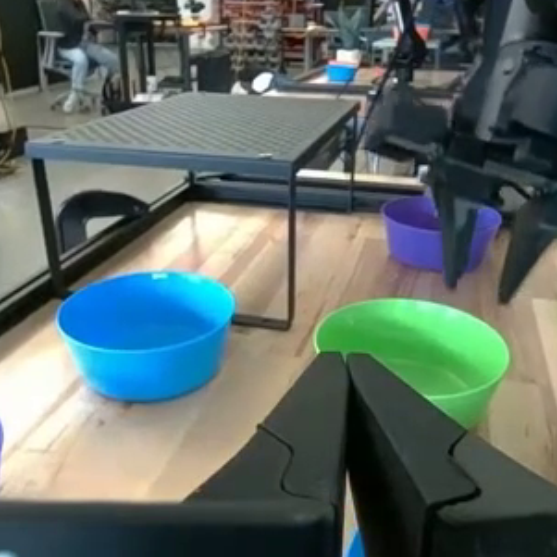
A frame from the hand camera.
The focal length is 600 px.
<question>Grasp planning: width of the blue bowl at pixel (143, 322)?</question>
<answer>0.107 metres.</answer>
<question>Could you estimate how far the purple bowl at pixel (398, 210) is from the camera?</question>
<answer>0.646 metres.</answer>
<question>If I'm looking through this camera, how far away is the blue bowl at pixel (143, 322)?</question>
<answer>0.460 metres.</answer>
<question>Say how far the blue bowl at pixel (143, 322) is from the purple bowl at pixel (398, 210).</question>
<answer>0.313 metres.</answer>
